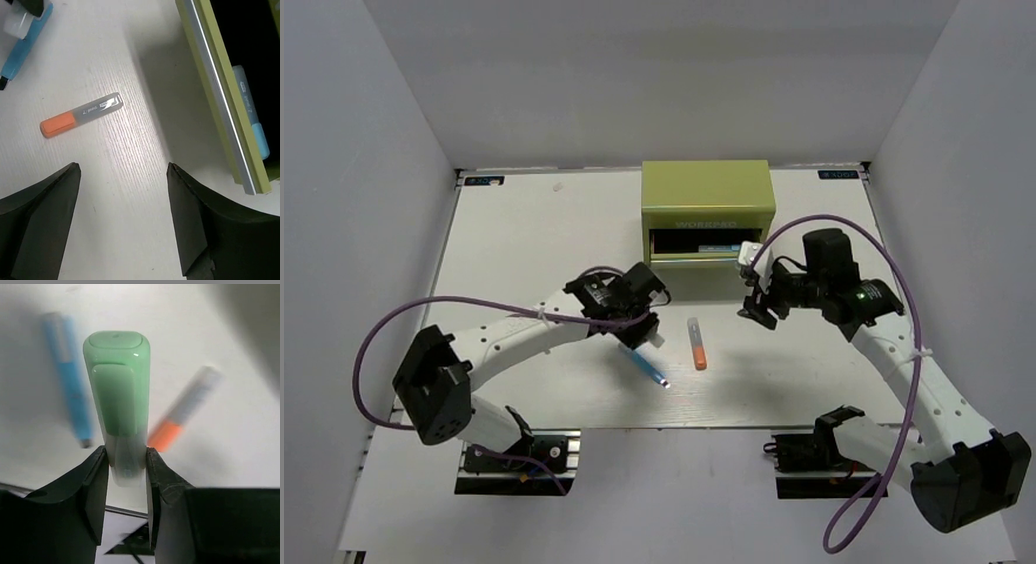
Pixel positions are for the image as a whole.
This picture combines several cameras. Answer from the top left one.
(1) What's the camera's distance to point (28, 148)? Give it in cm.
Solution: 30.6 cm
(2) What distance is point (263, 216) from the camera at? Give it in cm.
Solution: 7.1 cm
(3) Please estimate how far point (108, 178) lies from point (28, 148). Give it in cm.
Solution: 11.7 cm
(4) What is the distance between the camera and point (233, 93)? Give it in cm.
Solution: 22.2 cm
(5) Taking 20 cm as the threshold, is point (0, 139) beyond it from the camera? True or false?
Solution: true
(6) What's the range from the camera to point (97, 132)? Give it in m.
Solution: 0.329 m
